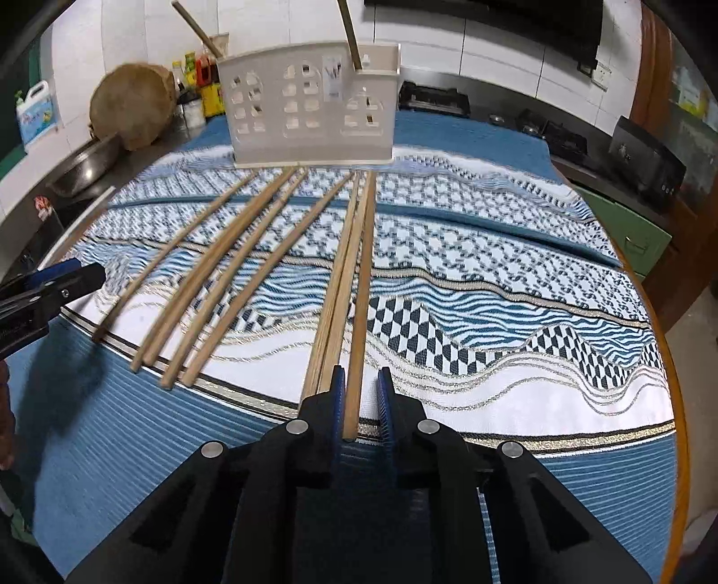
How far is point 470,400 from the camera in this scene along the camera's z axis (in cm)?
12.4

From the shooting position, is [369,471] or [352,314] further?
[352,314]

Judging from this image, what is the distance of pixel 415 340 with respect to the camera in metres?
0.14

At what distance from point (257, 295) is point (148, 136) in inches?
31.46

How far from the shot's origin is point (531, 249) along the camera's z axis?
19.8 centimetres

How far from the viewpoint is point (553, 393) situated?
12.3 centimetres

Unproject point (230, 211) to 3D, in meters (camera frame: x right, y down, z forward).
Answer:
(-0.117, -0.086, 0.225)

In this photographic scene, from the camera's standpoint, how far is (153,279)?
0.17 meters

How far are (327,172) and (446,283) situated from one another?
17.6 cm

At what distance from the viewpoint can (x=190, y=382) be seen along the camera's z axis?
126 mm

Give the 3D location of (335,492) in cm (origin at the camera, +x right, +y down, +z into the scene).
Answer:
(-0.9, 8.0, 9.9)

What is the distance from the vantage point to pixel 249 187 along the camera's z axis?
24.5cm

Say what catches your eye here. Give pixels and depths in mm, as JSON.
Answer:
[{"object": "white slotted holder", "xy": [314, 99], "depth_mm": 216}, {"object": "stove", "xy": [435, 99], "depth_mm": 608}]

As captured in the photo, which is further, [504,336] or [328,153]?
[328,153]

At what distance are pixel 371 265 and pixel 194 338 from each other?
0.396 ft

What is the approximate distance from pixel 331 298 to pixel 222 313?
2.70 inches

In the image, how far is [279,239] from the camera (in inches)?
7.76

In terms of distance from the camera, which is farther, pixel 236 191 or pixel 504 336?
pixel 236 191
